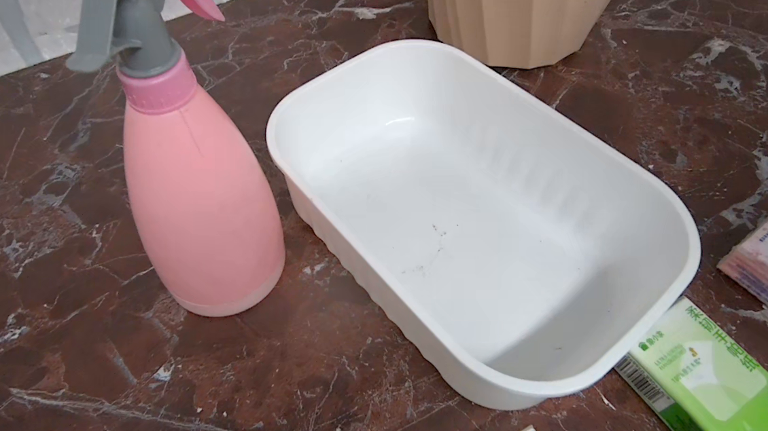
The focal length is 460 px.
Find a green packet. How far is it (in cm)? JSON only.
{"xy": [709, 390], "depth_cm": 23.4}
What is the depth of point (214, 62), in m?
0.449
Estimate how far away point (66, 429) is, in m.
0.262
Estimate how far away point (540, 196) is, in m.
0.328
